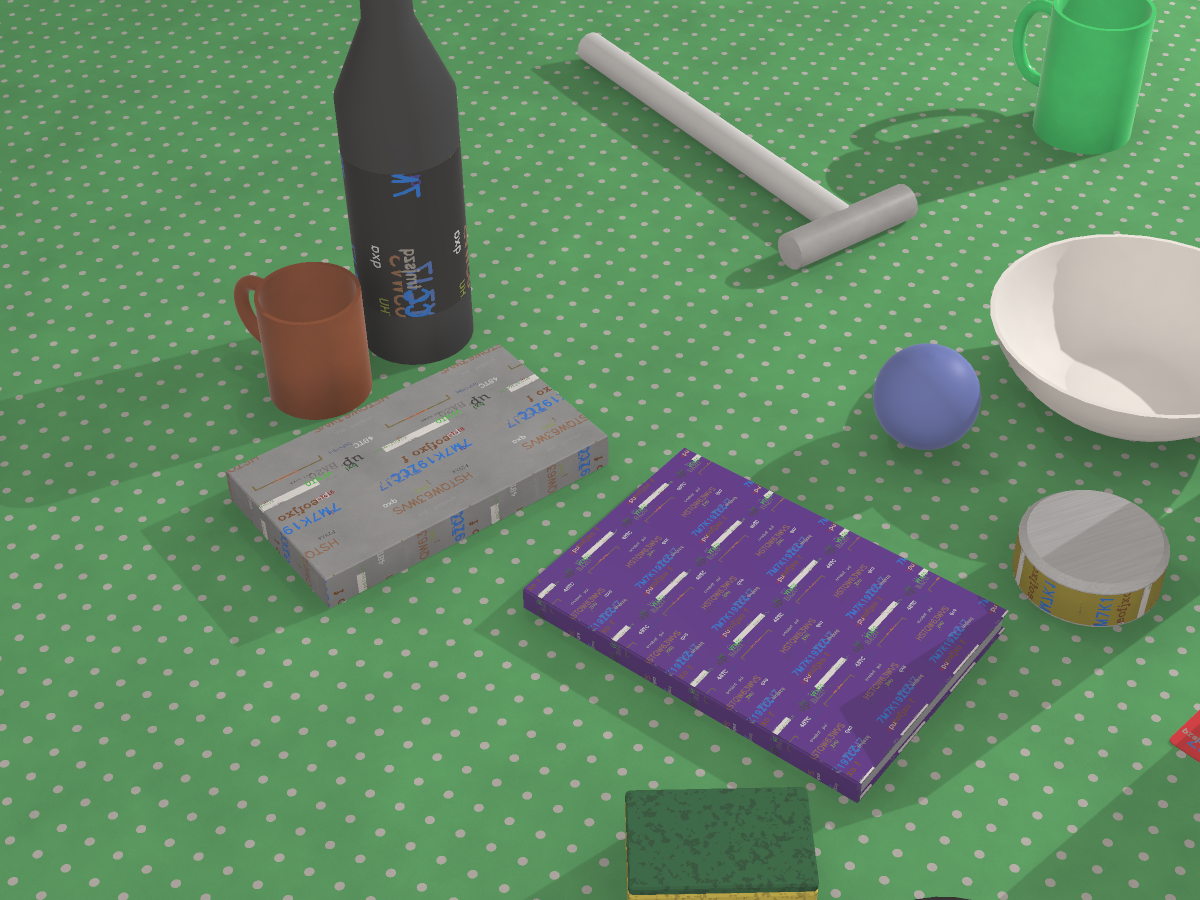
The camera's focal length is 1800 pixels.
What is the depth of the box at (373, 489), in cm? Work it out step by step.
Real size ≈ 20.6 cm
Edges: (271, 543), (558, 394)
Apparent size = √((558 − 271)² + (543 − 394)²) = 323 px
Depth = focal length × real size ÷ apparent size = 1800 × 20.6 ÷ 323 = 114.8 cm
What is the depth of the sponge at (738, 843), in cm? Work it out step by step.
Real size ≈ 9.0 cm
Edges: (626, 843), (813, 843)
Apparent size = 813 − 626 = 187 px
Depth = focal length × real size ÷ apparent size = 1800 × 9.0 ÷ 187 = 86.6 cm
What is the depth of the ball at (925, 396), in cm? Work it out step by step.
Real size ≈ 6.5 cm
Edges: (873, 396), (980, 396)
Apparent size = 980 − 873 = 107 px
Depth = focal length × real size ÷ apparent size = 1800 × 6.5 ÷ 107 = 109.3 cm
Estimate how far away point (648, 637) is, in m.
1.001
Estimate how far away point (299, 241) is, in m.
1.320
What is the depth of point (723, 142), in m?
1.378
